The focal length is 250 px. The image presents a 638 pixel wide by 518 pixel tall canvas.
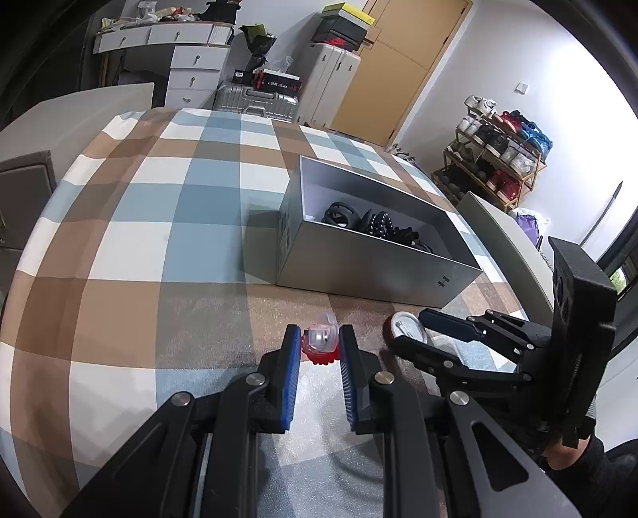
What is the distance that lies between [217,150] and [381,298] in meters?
0.279

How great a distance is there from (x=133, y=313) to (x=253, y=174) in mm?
212

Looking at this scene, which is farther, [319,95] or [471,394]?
[319,95]

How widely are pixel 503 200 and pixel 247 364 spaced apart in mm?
1582

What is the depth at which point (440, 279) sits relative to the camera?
201 millimetres

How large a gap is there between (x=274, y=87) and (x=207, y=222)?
1.301 m

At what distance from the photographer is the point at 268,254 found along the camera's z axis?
20.1 cm

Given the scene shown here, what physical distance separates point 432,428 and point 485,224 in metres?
0.556

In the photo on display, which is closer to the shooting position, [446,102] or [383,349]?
[383,349]

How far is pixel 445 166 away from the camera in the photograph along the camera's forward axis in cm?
160.0

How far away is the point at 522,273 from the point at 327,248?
18.49 inches

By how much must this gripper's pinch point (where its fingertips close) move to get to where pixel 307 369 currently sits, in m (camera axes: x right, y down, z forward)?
(-0.008, 0.028, 0.019)

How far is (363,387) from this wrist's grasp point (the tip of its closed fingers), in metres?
0.057

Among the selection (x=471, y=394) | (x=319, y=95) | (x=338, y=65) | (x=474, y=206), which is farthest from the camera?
(x=319, y=95)

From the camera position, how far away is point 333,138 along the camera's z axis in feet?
1.589

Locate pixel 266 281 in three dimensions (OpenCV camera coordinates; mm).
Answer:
(-40, 7, 182)

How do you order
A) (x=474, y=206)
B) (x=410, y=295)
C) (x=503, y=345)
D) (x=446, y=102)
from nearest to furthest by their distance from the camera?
(x=503, y=345) → (x=410, y=295) → (x=474, y=206) → (x=446, y=102)

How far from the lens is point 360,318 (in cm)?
19.4

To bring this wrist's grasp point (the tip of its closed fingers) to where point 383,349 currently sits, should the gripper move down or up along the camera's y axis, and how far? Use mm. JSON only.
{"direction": "down", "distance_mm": 26}

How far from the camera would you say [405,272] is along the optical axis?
0.185 m

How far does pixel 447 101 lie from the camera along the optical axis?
63.26 inches

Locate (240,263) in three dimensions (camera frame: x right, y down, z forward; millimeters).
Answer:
(-61, -7, 184)

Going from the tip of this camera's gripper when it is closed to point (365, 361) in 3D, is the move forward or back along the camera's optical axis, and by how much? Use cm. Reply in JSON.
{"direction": "back", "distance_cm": 3.9}

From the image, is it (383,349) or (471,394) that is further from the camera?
(383,349)

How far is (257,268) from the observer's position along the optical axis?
188mm

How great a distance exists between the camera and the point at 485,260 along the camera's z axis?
1.279 ft

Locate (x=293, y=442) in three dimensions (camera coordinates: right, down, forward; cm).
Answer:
(-1.5, 9.7, 11.6)
